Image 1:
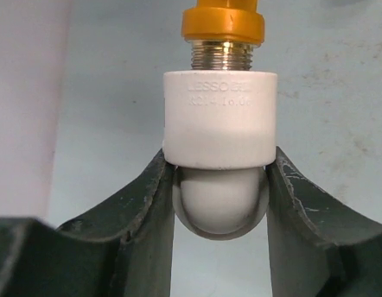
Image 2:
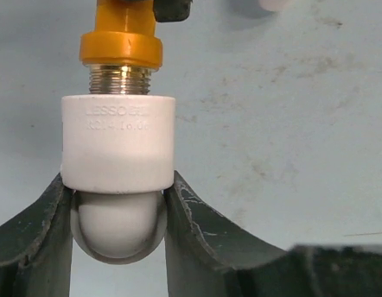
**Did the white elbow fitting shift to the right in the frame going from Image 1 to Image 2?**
no

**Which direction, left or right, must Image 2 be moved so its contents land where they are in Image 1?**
right

